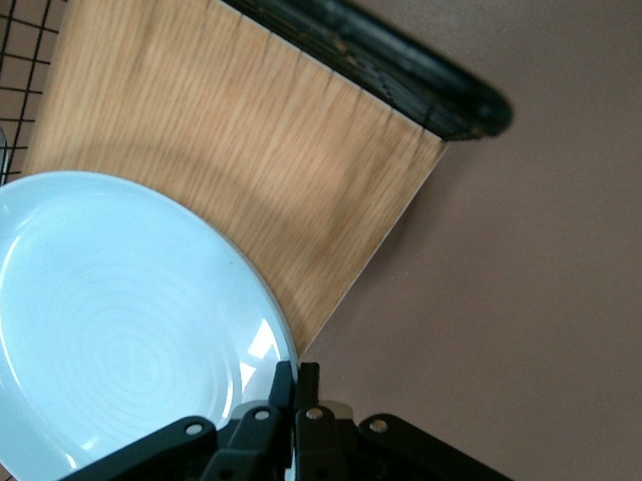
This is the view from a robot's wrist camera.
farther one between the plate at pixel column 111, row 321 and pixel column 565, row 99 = Pixel column 565, row 99.
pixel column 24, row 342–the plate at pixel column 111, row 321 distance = 5.8 centimetres.
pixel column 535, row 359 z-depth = 30.4 centimetres.
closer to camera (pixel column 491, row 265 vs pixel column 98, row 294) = Pixel column 98, row 294.
